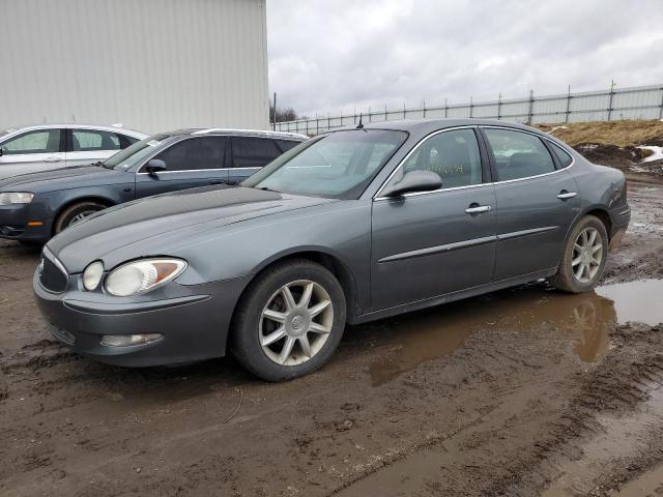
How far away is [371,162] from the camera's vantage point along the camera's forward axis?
3.75 metres

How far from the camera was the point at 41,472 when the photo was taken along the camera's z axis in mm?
2260

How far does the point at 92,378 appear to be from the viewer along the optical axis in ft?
10.3

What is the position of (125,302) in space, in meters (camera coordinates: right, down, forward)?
(-1.04, 0.28, 2.65)

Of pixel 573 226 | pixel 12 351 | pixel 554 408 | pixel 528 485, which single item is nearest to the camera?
pixel 528 485

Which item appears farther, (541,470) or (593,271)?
(593,271)

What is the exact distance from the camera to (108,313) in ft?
8.64

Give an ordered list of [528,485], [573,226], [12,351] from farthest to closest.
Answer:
[573,226]
[12,351]
[528,485]

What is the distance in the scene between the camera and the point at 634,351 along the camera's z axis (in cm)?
360

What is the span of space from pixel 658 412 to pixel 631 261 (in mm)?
3771

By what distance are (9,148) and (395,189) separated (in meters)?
7.19

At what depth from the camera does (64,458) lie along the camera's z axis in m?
2.37

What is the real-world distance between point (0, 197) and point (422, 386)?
536cm

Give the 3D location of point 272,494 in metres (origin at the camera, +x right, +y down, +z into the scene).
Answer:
(-0.24, 1.01, 2.13)

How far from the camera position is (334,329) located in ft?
10.7

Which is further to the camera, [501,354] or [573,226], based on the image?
[573,226]

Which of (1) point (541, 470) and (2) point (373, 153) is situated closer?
(1) point (541, 470)

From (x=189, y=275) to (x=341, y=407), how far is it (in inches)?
42.6

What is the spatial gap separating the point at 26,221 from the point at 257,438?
4.76 metres

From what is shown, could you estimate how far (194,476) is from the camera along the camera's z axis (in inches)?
88.3

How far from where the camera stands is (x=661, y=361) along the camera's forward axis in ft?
11.3

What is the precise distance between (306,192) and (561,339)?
216cm

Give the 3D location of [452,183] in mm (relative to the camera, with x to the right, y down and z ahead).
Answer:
(895, -480, 3867)
